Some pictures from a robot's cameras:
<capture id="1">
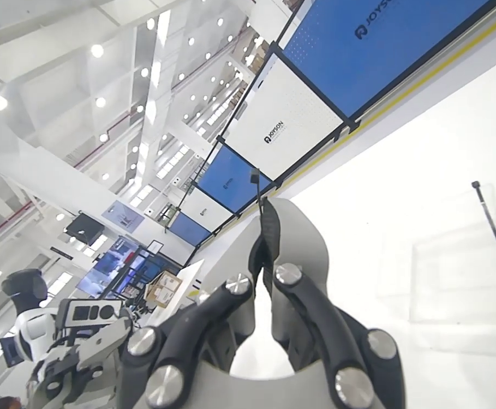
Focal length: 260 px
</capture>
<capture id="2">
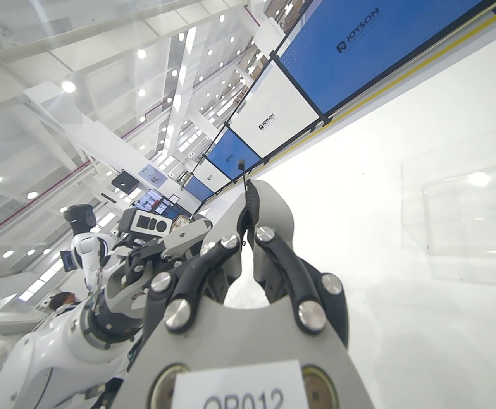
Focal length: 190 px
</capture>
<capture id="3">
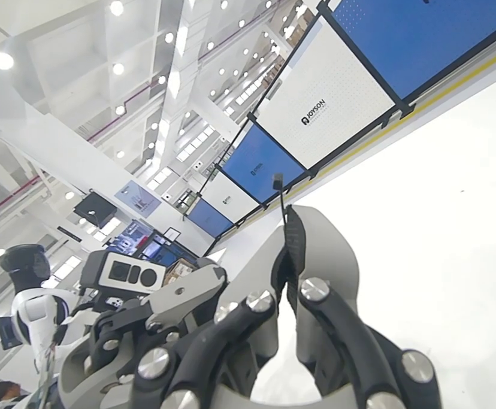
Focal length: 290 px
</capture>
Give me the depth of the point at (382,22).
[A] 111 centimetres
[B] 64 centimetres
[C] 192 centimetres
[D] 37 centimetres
[C]
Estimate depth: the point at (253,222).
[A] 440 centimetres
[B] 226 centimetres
[A]
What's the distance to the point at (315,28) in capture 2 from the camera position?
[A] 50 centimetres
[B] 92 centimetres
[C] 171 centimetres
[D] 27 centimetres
[C]
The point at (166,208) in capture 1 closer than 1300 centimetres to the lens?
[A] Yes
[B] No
[A]
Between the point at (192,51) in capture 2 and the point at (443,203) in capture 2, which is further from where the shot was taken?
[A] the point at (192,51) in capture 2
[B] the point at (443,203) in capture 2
[A]
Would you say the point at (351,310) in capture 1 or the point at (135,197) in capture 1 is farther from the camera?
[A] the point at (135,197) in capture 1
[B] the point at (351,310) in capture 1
[A]
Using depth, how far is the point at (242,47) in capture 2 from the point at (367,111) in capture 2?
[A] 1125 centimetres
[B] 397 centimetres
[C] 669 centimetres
[C]
